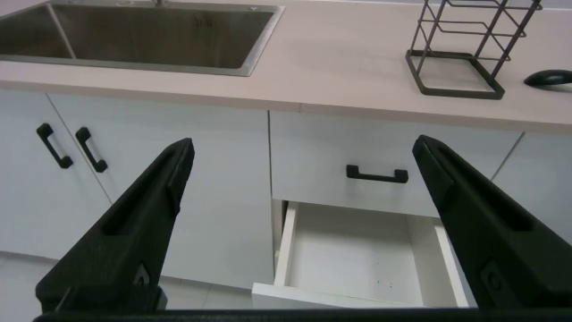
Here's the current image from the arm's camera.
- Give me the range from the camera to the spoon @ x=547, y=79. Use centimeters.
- 45.5cm
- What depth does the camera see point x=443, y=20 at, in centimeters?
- 75.4cm
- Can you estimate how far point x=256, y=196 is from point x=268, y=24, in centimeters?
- 39.7cm
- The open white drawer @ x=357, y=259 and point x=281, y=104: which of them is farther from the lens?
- The open white drawer @ x=357, y=259
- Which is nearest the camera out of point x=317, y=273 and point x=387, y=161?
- Point x=387, y=161
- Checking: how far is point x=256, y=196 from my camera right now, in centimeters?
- 58.5cm
